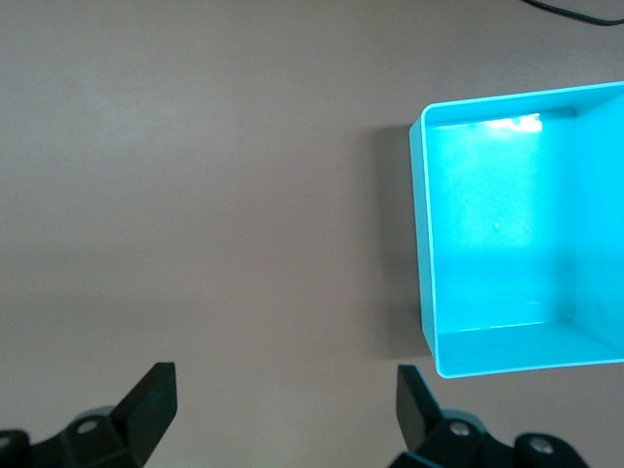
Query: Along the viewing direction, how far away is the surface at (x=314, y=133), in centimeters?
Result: around 50.8 centimeters
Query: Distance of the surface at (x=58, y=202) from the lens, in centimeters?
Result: around 52.9 centimeters
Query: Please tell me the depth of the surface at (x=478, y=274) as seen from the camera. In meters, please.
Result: around 0.534 meters
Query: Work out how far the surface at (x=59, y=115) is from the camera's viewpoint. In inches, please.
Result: around 20.1 inches
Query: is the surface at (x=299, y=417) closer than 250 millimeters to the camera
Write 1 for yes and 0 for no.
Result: 0
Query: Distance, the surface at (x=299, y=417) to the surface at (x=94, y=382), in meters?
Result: around 0.321 meters
